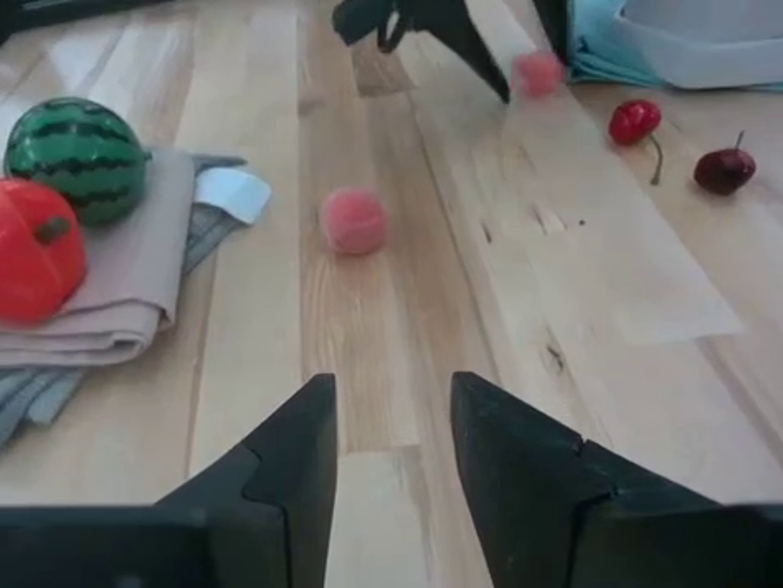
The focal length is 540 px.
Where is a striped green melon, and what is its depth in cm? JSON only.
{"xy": [75, 151], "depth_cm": 23.5}
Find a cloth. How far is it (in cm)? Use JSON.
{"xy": [608, 60], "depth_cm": 33.1}
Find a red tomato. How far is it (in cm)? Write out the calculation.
Position in the image: (2, 246)
Edges: (4, 179), (4, 321)
Apparent size = 321 − 179 = 142 px
Actual size ≈ 5.7 cm
Distance from the camera = focal length × actual size / apparent size = 540 × 5.7 / 142 = 21.7 cm
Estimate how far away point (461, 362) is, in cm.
21.6
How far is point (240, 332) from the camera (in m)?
0.24
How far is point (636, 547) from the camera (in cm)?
5.0
